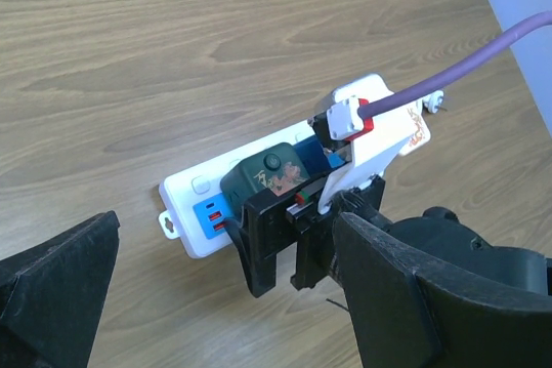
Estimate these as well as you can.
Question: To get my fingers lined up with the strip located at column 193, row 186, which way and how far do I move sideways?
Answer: Left: 3.8 cm.

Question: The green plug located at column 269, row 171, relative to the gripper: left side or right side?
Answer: Right.

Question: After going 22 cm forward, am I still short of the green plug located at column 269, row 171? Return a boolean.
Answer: False

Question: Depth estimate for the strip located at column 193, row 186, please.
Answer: About 36.4 cm.

